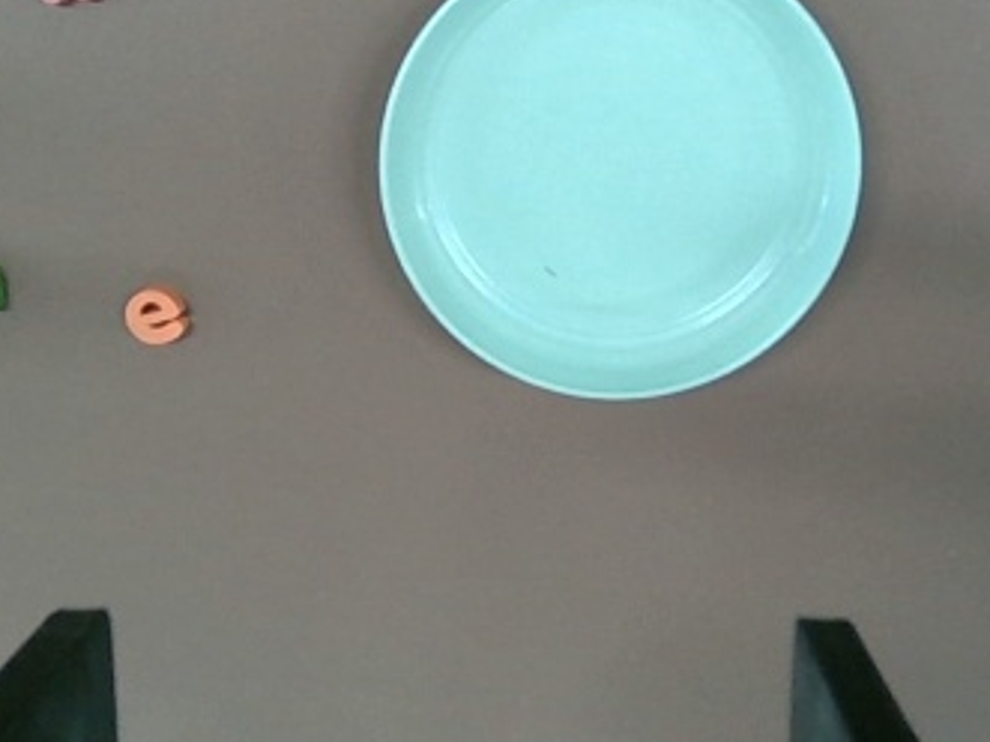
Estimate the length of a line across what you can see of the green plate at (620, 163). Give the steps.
True size ≈ 19.9 cm
Edges: (378, 164), (862, 164)
Size in the image = 862 − 378 = 484 px
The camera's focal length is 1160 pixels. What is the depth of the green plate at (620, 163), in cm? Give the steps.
Depth = focal length × true size / size in the image = 1160 × 19.9 / 484 = 47.7 cm
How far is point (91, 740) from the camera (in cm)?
14.3
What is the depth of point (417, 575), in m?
0.556
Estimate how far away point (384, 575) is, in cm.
55.6
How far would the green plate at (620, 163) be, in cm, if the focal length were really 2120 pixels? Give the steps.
Depth = focal length × true size / size in the image = 2120 × 19.9 / 484 = 87.2 cm
